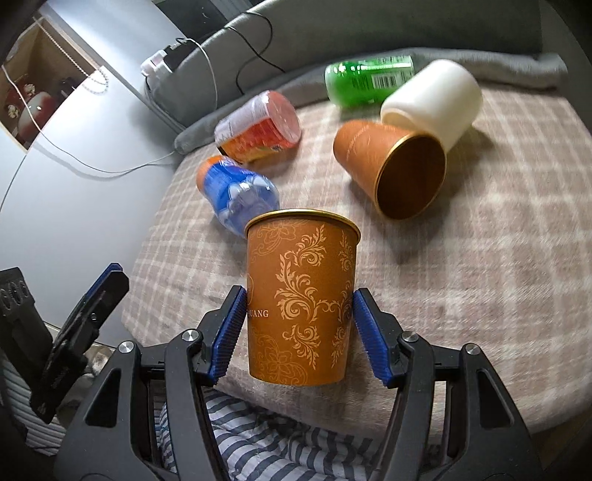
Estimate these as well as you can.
**If y counts upward from the bottom of the image, does max(y of the orange cup located at (302, 306), y of the white cup located at (436, 100)) equal the y of the orange cup located at (302, 306)?**
no

**If something is placed just left of the white cup located at (436, 100) in the picture, is it on the side of the white cup located at (436, 100) that faces the orange cup located at (302, 306)?**
yes

**Using only one horizontal arrow key, which one, left or right, walks a crosshair from the white cup located at (436, 100) onto the orange cup located at (302, 306)?**
left

